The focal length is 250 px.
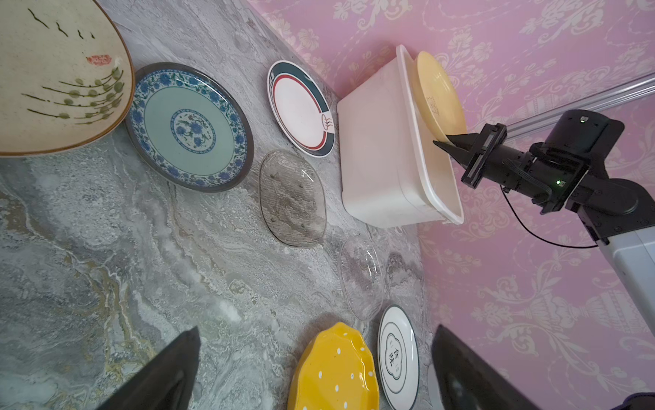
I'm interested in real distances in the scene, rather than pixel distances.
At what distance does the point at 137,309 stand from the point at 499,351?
823 millimetres

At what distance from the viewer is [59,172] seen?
19.7 centimetres

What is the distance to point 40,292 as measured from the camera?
0.574ft

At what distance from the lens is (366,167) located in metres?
0.522

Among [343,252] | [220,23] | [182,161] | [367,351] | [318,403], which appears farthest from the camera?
[343,252]

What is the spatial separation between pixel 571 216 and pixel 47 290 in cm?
97.0

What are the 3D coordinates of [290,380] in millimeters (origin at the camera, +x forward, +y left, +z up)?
(329, 49, -214)

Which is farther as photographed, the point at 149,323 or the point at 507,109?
the point at 507,109

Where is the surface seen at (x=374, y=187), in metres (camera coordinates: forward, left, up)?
(0.506, -0.092, 0.033)

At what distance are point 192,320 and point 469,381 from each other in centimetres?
25.9

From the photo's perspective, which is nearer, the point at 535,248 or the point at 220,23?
the point at 220,23

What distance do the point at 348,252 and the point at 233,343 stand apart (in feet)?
0.898

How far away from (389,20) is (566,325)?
76.8 centimetres

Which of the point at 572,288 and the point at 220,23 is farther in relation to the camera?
the point at 572,288

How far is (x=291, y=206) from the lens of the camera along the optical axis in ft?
1.331

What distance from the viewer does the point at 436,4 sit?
48.6 cm

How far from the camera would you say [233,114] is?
34.2cm

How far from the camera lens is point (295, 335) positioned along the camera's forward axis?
13.92 inches

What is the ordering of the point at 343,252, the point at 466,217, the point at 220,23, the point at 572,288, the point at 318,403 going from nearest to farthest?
the point at 318,403 < the point at 220,23 < the point at 343,252 < the point at 572,288 < the point at 466,217

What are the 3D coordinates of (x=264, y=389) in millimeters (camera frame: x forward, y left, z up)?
(297, 75, -203)

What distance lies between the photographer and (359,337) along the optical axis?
0.426 m

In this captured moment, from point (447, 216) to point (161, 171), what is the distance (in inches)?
17.78

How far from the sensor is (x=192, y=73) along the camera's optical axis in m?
0.301
